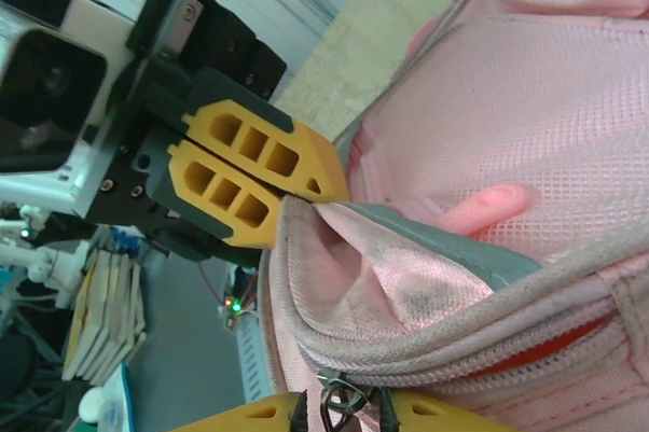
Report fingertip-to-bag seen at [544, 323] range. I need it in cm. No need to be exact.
The gap from the gripper tips to the bag is around 5 cm.
